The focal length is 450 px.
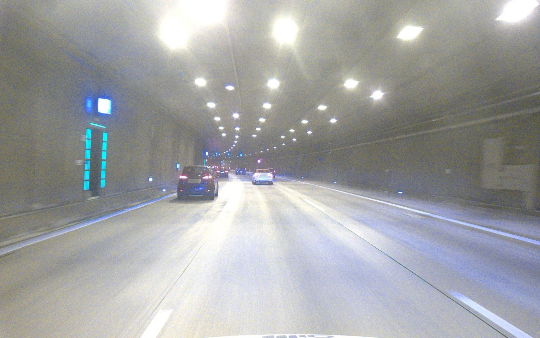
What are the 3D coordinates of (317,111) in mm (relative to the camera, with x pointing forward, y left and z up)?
(28967, -2716, 3317)

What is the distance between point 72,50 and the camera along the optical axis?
1457 centimetres

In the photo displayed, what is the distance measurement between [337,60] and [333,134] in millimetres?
30764

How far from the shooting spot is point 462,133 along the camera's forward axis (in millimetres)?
22058

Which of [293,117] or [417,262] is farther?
[293,117]

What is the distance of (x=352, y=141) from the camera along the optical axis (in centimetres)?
4279

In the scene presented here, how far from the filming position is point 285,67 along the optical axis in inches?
663

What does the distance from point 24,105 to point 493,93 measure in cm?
1783

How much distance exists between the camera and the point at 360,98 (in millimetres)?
23009

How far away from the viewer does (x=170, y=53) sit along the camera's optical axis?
569 inches

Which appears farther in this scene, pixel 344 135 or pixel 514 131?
pixel 344 135

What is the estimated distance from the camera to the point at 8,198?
11211 millimetres

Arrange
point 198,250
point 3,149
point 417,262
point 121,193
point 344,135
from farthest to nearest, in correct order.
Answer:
1. point 344,135
2. point 121,193
3. point 3,149
4. point 198,250
5. point 417,262

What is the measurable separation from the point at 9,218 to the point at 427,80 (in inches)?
585

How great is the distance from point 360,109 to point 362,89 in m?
6.65

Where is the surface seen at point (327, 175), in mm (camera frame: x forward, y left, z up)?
(55671, -6557, -1112)

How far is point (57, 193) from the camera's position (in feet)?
46.0

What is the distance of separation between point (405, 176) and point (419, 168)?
2.49 meters

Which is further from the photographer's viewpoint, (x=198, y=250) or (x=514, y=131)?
(x=514, y=131)

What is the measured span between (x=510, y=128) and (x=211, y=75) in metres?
12.3

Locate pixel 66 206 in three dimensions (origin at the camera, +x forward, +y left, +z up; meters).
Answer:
(14.78, 6.76, -1.24)

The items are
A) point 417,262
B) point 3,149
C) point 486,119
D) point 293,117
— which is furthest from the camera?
point 293,117

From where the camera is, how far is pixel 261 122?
38057mm
